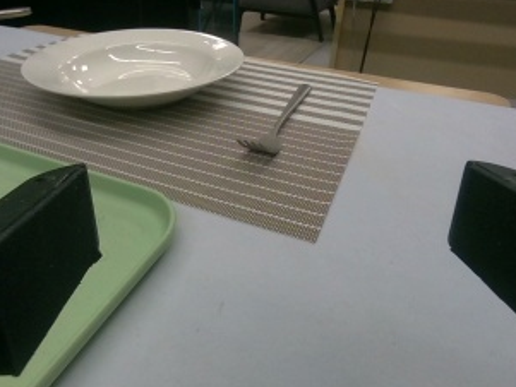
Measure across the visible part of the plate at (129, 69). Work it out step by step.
Actual size ≈ 19.8 cm
Edge pixels: (21, 68), (237, 68)
Apparent size = 237 − 21 = 216 px
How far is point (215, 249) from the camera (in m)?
0.209
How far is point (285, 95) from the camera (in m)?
0.394
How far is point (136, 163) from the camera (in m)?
0.278
